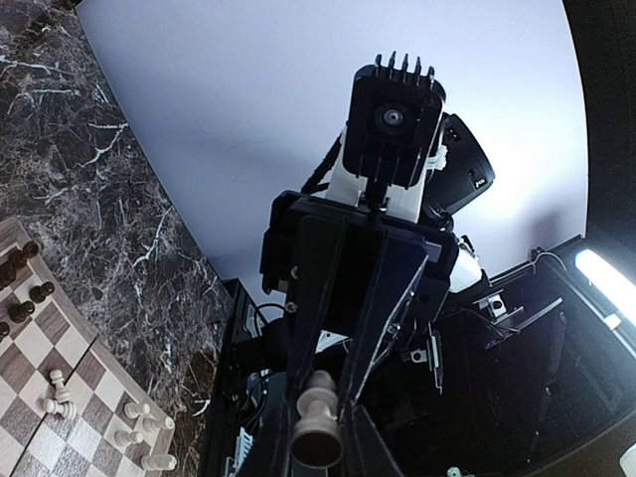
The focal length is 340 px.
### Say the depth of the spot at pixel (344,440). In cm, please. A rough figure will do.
8 centimetres

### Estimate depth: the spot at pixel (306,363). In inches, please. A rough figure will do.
4 inches

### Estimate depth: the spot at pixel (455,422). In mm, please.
3628 millimetres

